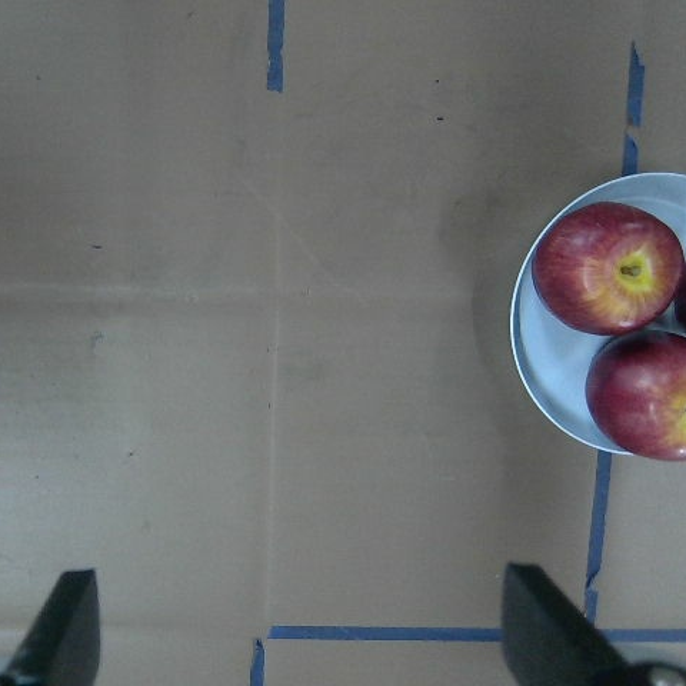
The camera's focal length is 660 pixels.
Work out how much the end effector should move sideways and vertically to point at the plate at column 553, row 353. I need it in millimetres.
190 millimeters to the right, 23 millimeters up.

Ignoring left-right and up-down, how far ahead of the fingers along the approach axis is the plate, in millimetres?
288 millimeters.

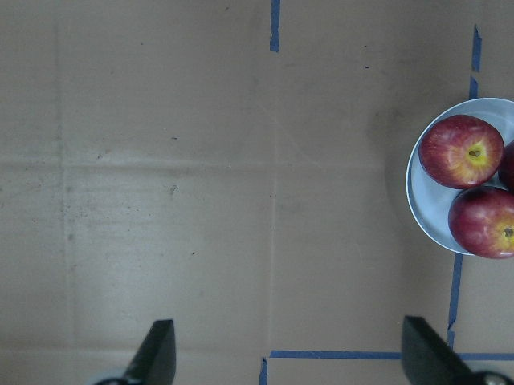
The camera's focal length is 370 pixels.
Work out how much the end effector should move sideways and vertically to point at the plate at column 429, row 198. I need it in millimetres.
188 millimeters to the right, 23 millimeters up.

Ignoring left-right and up-down, how far ahead of the fingers along the approach axis is the plate, in millimetres?
288 millimeters.

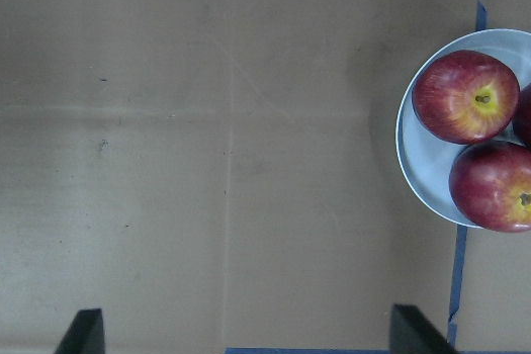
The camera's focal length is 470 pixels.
Work out how much the end effector should move sideways and vertically to point at the plate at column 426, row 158. I need it in millimetres.
190 millimeters to the right, 21 millimeters up.

Ignoring left-right and up-down, how far ahead of the fingers along the approach axis is the plate, in millimetres?
288 millimeters.

